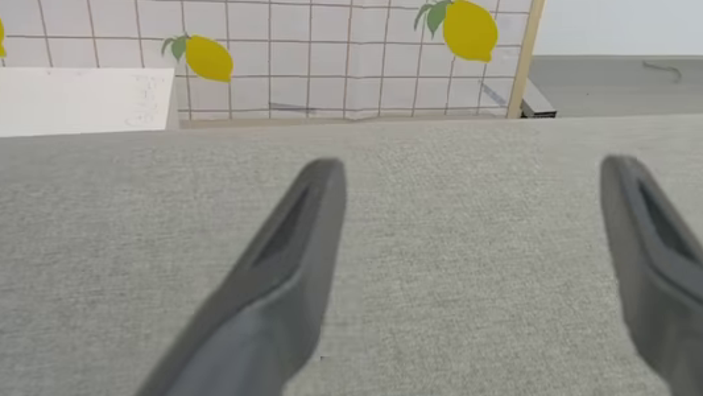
[INFO] range the spot at pixel (x=215, y=328) to the spot at pixel (x=81, y=161) (mm): 260
[INFO] the spot at pixel (x=215, y=328) distance from viewpoint (mm): 81
[INFO] the spot at pixel (x=226, y=351) vs the spot at pixel (x=497, y=229) farther: spot at pixel (x=497, y=229)
[INFO] Distance (the spot at pixel (x=669, y=229), the spot at pixel (x=77, y=122)) (mm): 727
[INFO] the spot at pixel (x=115, y=218) behind the spot at pixel (x=669, y=229) (depth) (mm): 191
[INFO] dist the spot at pixel (x=497, y=229) to the spot at pixel (x=226, y=351) (mm): 215
[INFO] the spot at pixel (x=77, y=122) vs the spot at pixel (x=81, y=161) farther: spot at pixel (x=77, y=122)
